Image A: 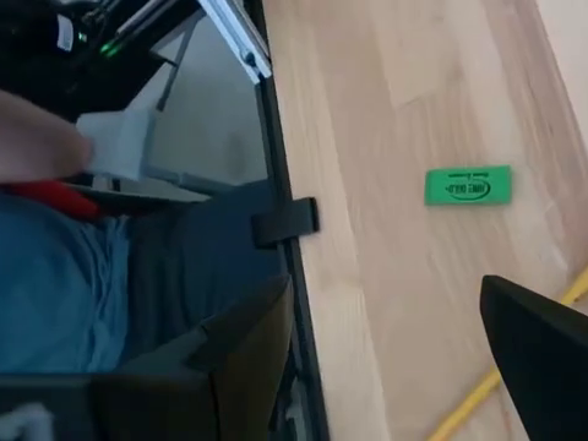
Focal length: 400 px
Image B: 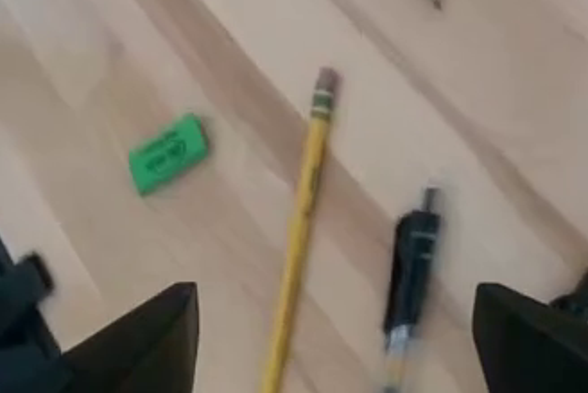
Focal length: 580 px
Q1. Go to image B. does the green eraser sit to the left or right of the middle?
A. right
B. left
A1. B

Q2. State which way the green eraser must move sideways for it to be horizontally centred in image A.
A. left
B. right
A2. A

